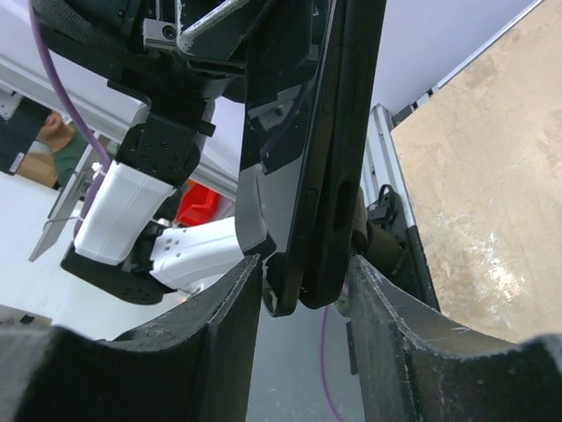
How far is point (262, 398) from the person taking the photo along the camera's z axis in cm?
55.9

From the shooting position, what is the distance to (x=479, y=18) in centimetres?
52.0

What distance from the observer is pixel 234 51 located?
159 mm

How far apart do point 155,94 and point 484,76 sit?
0.414 m

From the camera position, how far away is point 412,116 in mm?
563

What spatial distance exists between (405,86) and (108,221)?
484mm

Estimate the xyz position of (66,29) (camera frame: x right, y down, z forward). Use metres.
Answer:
(-0.127, -0.107, 0.234)

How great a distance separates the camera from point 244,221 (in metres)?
0.175

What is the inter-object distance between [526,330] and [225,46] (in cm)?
32.4

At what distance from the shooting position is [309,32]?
0.113 metres

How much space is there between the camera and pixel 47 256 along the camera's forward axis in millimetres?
2405

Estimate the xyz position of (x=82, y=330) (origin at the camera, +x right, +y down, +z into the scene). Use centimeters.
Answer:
(-115.6, 69.7, 228.4)

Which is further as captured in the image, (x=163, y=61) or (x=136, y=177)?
(x=136, y=177)

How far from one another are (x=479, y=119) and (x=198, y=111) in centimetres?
34.8

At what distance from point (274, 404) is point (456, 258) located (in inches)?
12.75

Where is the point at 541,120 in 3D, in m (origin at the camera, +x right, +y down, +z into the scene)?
(0.272, -0.094, 0.380)

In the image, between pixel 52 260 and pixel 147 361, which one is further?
pixel 52 260

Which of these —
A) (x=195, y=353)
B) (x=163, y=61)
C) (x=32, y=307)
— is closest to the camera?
(x=195, y=353)

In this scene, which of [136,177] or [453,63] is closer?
[136,177]

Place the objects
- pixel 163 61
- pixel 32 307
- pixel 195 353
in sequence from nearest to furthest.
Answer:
pixel 195 353
pixel 163 61
pixel 32 307

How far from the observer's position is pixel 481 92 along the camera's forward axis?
46.6 cm

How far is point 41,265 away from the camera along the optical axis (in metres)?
2.363

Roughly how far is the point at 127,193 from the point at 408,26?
45.0 centimetres
